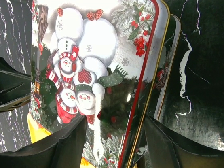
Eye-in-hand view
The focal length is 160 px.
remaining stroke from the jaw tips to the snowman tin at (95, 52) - 4 centimeters
